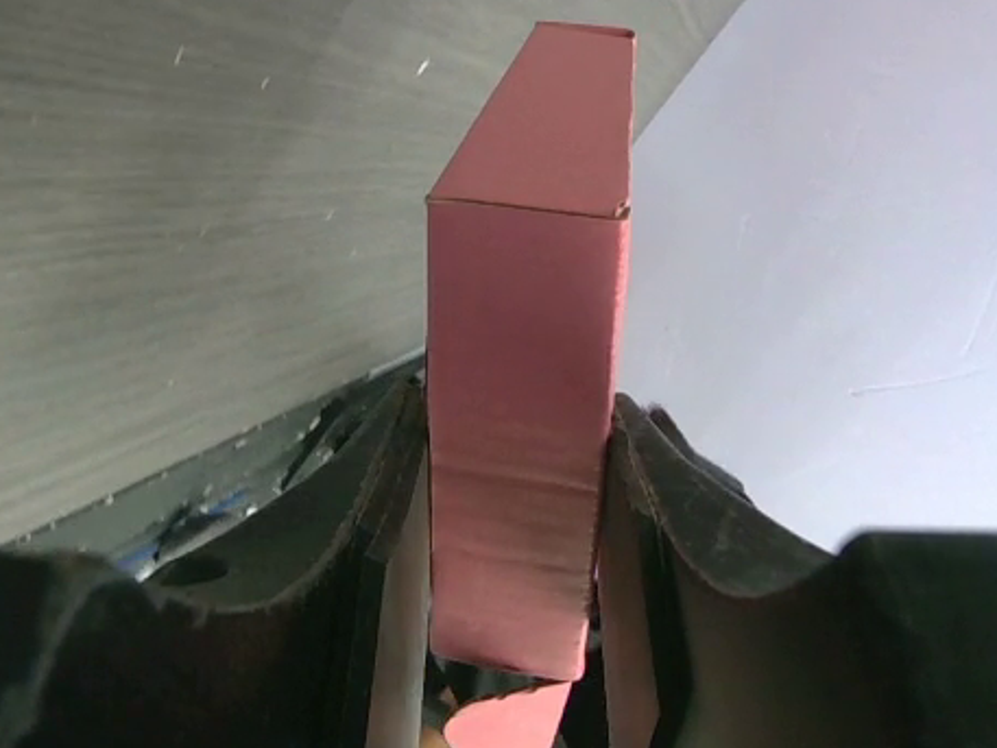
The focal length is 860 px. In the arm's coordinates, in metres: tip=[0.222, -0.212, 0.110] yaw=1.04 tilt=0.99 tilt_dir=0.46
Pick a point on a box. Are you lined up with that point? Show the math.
Box: at (529, 350)
Spot straight below the gripper: (101, 68)
Offset right in the picture ≈ 0.003 m
Offset up in the picture ≈ 0.041 m, after correcting for the viewing angle (in raw pixels, the point is below the landing spot)
Picture right, in the arm's axes = (cos(yaw), sin(yaw)) = (cos(1.04), sin(1.04)) = (0.506, 0.862)
Picture up, in the arm's axes = (-sin(yaw), cos(yaw)) = (-0.862, 0.506)
Move = offset right · picture right + offset up · picture up = 0.003 · (0.506, 0.862) + 0.041 · (-0.862, 0.506) = (-0.034, 0.023) m
Target = tip + move = (0.222, -0.212) + (-0.034, 0.023) = (0.188, -0.189) m
Length of the move = √((-0.034)² + 0.023²) = 0.041 m
Lined up (within 0.02 m)? 0.041 ≥ 0.02, so no
